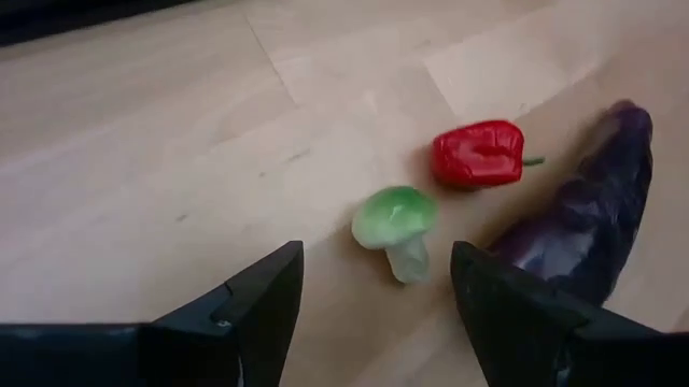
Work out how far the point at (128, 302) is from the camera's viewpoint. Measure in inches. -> 4.0 inches
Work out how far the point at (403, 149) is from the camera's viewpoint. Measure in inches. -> 5.7 inches
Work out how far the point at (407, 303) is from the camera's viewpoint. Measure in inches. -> 5.2 inches
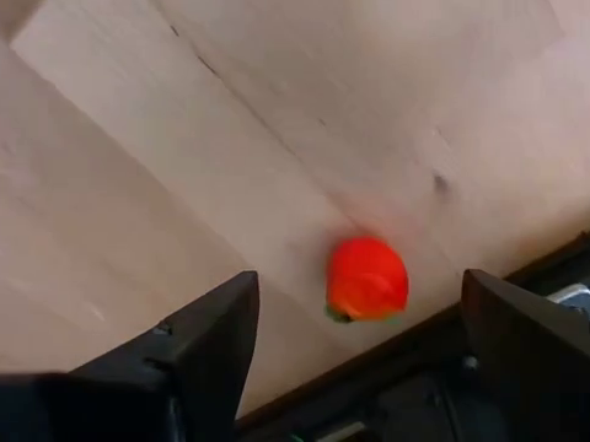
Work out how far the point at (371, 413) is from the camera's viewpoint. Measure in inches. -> 7.4 inches
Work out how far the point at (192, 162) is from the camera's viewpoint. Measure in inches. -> 5.9 inches
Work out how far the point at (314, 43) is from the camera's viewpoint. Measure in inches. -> 4.9 inches
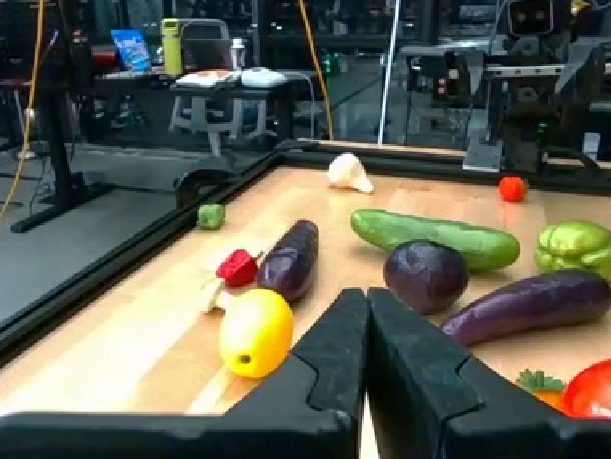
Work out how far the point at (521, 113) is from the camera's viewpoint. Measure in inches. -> 26.9 inches
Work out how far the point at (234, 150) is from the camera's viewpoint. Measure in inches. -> 128.7 inches
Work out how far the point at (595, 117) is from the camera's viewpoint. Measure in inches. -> 38.3 inches
